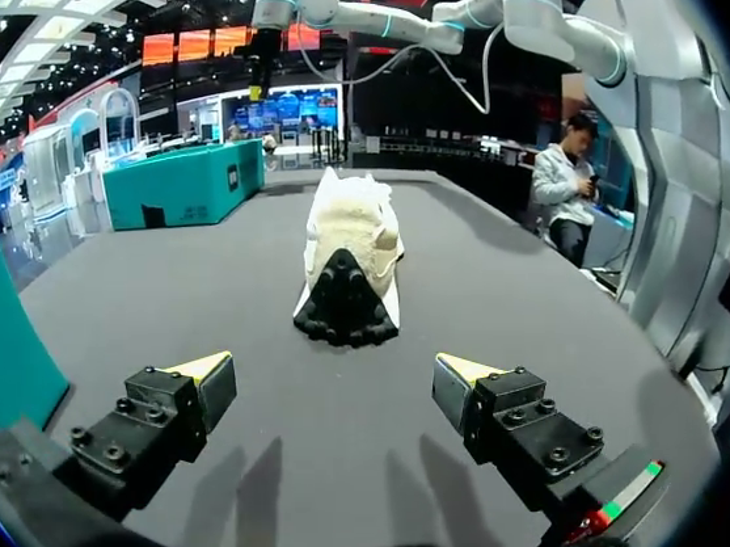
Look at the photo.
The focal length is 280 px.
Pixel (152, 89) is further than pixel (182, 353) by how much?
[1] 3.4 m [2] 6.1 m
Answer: 1
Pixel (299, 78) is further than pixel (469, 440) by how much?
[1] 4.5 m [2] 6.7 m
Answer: 1
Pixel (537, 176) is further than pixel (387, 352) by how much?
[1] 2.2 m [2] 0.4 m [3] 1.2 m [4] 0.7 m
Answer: 3
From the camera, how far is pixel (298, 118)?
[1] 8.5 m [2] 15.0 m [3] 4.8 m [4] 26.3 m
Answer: 3
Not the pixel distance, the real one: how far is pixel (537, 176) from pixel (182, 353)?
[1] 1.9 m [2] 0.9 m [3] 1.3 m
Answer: 1
